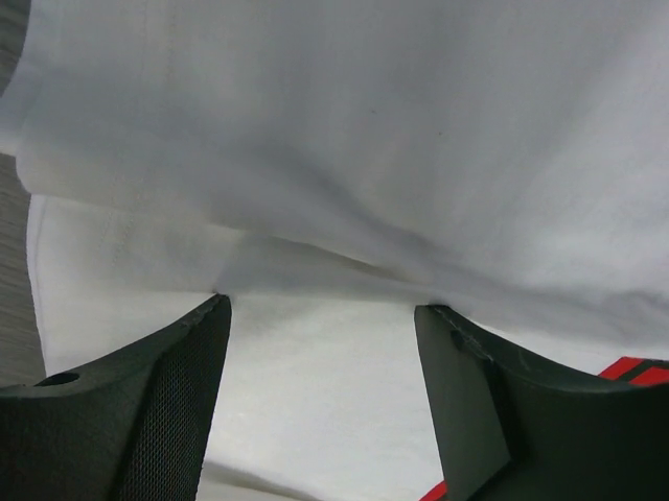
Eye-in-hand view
Operator: So how far away from us is the spot seen at (418, 125) in this picture, in cm? Digits only.
Robot: 11.2
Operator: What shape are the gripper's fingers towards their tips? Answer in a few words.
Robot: Tapered, narrowing towards the tips
Operator: Distance from camera to point (141, 439): does it exceed 6 cm? True or false?
Robot: true
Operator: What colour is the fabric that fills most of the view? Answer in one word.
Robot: White
Operator: how far is point (316, 392) from the spot seen at (418, 125) in real life
Report lengths in cm. Digits only.
Robot: 12.9
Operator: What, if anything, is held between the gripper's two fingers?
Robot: The fingers are open and nothing is gripped between them.
Operator: Say whether point (374, 112) is located less than 5 cm from the camera that shot this. True or false?
Robot: false
